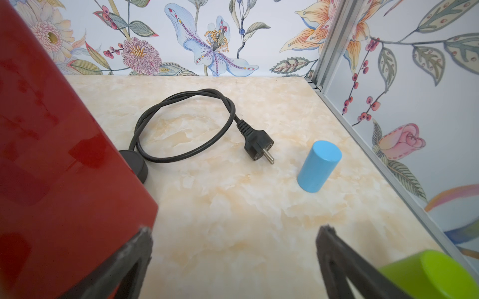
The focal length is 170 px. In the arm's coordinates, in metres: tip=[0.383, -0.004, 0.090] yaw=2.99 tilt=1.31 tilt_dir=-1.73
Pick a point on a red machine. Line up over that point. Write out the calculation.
Red machine: at (52, 155)
Spot straight below the gripper: (230, 276)
Gap right in the picture ≈ -0.090 m
Gap up in the picture ≈ 0.018 m
Picture right, in the arm's axes = (cos(yaw), sin(yaw)) = (cos(2.99), sin(2.99)) = (-0.989, 0.151)
Picture up, in the arm's axes = (-sin(yaw), cos(yaw)) = (-0.151, -0.989)
Move = gap right × picture right + gap up × picture up = -0.090 × (-0.989, 0.151) + 0.018 × (-0.151, -0.989) = (0.086, -0.031) m
Goal = tip + move = (0.383, -0.004) + (0.086, -0.031) = (0.469, -0.035) m
Distance to move = √(0.086² + (-0.031)²) = 0.091 m
Lined up before moving (within 0.02 m)? 0.091 ≥ 0.02, so no
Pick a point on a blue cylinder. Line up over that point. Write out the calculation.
Blue cylinder: at (318, 167)
Spot straight below the gripper: (230, 276)
Gap right in the picture ≈ 0.092 m
Gap up in the picture ≈ 0.084 m
Picture right, in the arm's axes = (cos(yaw), sin(yaw)) = (cos(2.99), sin(2.99)) = (-0.989, 0.151)
Picture up, in the arm's axes = (-sin(yaw), cos(yaw)) = (-0.151, -0.989)
Move = gap right × picture right + gap up × picture up = 0.092 × (-0.989, 0.151) + 0.084 × (-0.151, -0.989) = (-0.104, -0.069) m
Goal = tip + move = (0.383, -0.004) + (-0.104, -0.069) = (0.279, -0.073) m
Distance to move = √((-0.104)² + (-0.069)²) = 0.125 m
Lined up before moving (within 0.02 m)? 0.125 ≥ 0.02, so no
